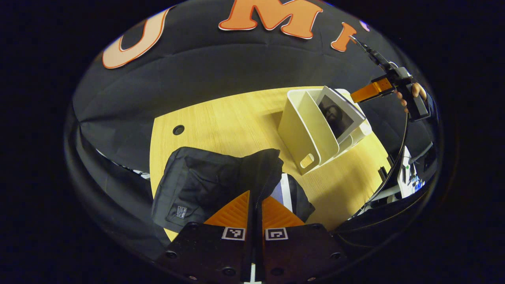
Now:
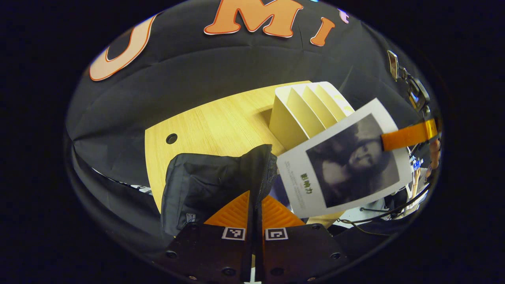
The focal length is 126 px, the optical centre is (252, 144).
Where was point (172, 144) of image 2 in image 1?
[178, 135]
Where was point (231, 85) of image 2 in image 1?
[245, 82]
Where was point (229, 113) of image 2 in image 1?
[239, 111]
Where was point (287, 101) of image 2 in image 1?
[298, 105]
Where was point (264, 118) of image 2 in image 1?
[273, 120]
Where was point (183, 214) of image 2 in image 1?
[175, 206]
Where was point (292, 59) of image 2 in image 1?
[311, 62]
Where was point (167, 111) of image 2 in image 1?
[178, 103]
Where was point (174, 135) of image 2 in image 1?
[181, 127]
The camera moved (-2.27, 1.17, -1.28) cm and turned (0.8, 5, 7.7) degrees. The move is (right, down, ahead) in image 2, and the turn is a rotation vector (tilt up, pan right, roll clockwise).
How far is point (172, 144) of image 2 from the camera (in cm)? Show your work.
Same point in image 1: (178, 135)
Lens distortion: too large to triangulate
Depth ≈ 46.8 cm
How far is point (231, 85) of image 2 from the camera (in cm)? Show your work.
Same point in image 1: (245, 82)
Lens distortion: too large to triangulate
Depth ≈ 55.3 cm
